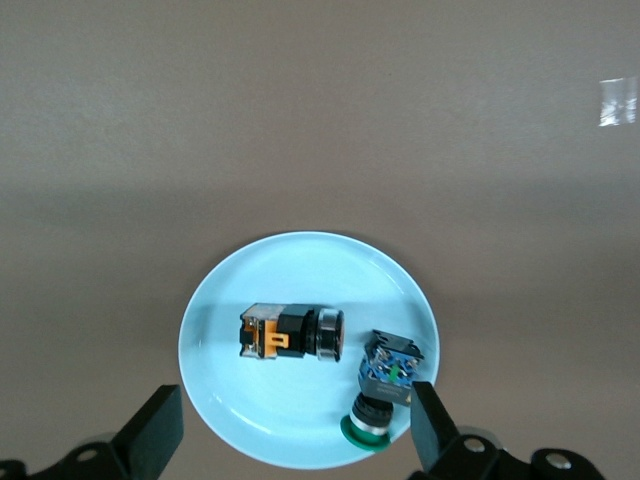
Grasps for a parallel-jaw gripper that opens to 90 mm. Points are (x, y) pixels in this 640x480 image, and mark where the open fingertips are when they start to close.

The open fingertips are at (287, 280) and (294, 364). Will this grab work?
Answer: Yes

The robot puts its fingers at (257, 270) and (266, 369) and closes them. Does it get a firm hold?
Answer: Yes

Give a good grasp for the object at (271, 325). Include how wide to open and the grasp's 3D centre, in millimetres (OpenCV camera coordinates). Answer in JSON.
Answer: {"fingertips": [[290, 279], [295, 365]], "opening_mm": 66, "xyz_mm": [-21, 56, 275]}

